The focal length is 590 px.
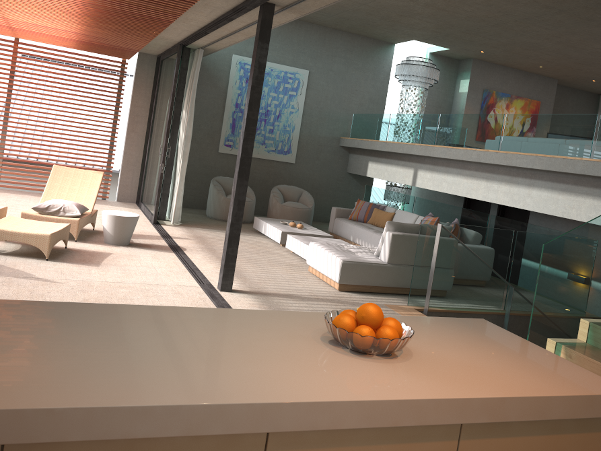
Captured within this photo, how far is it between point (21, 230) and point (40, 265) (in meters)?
0.49

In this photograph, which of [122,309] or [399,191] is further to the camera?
[399,191]

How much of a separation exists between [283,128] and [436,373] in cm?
1113

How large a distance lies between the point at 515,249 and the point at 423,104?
6767 millimetres

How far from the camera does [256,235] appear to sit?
10143 millimetres

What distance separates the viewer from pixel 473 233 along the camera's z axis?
22.8 ft

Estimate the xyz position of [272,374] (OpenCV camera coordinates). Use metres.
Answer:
(-0.08, 0.42, 1.74)

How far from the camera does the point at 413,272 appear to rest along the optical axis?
22.1 feet

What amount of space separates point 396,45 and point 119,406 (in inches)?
522

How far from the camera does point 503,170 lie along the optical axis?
873cm

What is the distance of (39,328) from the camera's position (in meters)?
1.82

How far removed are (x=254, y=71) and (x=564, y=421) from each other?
463cm

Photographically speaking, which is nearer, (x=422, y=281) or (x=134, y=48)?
(x=422, y=281)

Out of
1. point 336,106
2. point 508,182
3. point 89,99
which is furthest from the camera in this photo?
point 89,99

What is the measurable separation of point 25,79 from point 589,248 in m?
16.6

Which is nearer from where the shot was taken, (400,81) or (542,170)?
(542,170)

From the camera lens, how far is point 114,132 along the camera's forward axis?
11592 mm

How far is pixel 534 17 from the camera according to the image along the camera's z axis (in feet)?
31.1

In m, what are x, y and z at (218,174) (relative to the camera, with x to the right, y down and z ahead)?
(-1.72, -1.08, 12.44)

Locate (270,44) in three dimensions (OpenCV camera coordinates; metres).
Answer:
(-0.63, -3.83, 12.35)

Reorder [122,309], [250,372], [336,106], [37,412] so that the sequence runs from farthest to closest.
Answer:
[336,106] → [122,309] → [250,372] → [37,412]

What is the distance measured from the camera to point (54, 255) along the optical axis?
21.8 ft

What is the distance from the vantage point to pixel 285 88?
1261 cm
